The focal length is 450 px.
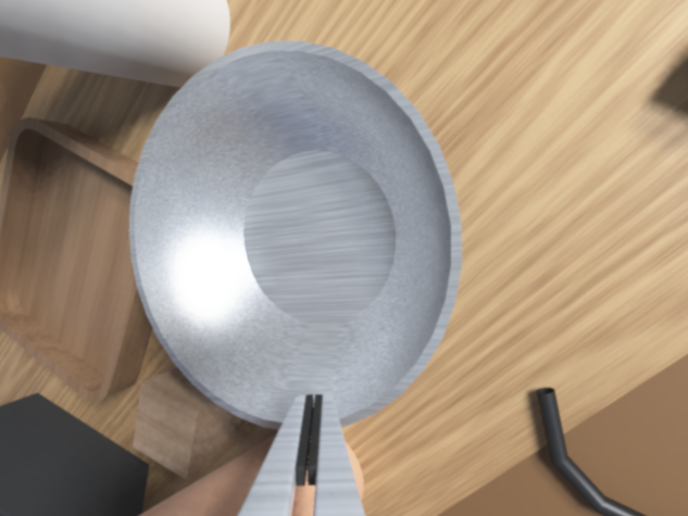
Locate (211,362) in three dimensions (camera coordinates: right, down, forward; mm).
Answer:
(-53, 42, 183)

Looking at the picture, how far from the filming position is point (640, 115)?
0.446 ft

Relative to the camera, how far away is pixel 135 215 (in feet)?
0.593

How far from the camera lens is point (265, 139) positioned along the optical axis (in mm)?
183

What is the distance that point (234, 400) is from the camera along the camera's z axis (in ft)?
0.562

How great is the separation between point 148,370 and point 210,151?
128 millimetres

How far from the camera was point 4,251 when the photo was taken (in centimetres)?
26.2

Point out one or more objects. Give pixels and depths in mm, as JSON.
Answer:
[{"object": "cup", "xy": [98, 17], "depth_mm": 143}, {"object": "block", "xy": [182, 425], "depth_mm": 189}, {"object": "tray", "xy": [69, 259], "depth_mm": 254}, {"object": "bowl", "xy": [295, 233], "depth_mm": 188}]

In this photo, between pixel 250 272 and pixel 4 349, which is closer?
pixel 250 272

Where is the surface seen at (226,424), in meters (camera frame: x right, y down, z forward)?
(-0.054, 0.076, 0.207)

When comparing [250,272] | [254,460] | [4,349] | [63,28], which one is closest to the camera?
[63,28]

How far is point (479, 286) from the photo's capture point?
0.162 metres

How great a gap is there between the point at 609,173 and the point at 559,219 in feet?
0.067

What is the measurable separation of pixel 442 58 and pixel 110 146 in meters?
0.174

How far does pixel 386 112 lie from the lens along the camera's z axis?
0.144 m

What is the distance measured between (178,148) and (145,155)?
1.3cm

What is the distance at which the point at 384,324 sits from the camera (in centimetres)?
16.8

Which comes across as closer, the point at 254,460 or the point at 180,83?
the point at 254,460
